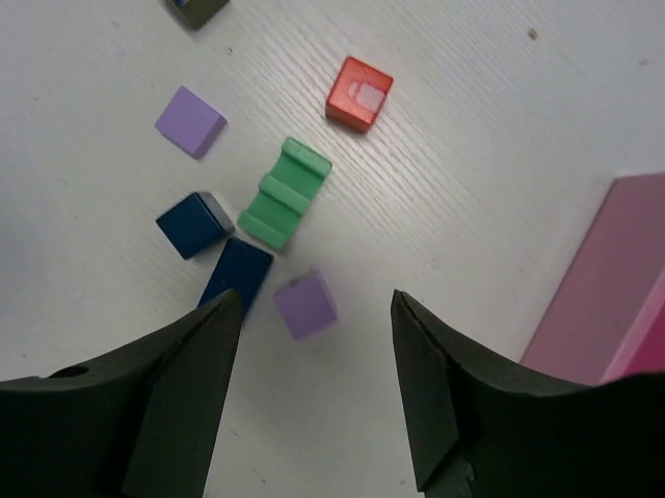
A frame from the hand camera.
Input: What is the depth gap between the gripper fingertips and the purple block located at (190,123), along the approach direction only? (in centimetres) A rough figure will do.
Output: 13
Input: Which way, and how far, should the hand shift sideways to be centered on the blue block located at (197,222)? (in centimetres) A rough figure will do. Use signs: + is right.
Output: -7
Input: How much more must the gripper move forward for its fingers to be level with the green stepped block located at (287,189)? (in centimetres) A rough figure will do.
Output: 9
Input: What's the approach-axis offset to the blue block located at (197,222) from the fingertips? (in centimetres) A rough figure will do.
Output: 8
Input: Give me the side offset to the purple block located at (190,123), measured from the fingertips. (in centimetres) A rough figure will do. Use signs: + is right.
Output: -8
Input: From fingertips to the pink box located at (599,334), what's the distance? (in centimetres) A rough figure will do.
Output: 17
